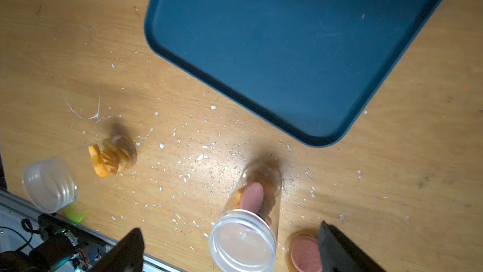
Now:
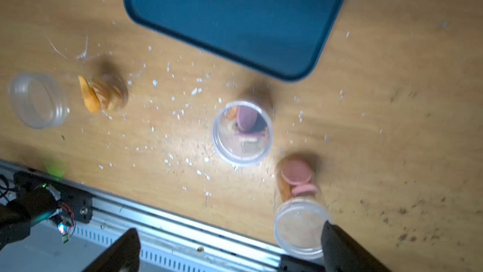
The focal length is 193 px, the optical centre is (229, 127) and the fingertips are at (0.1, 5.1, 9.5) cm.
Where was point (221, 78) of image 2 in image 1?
[227, 146]
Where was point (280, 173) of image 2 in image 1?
[289, 254]
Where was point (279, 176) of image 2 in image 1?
[288, 258]
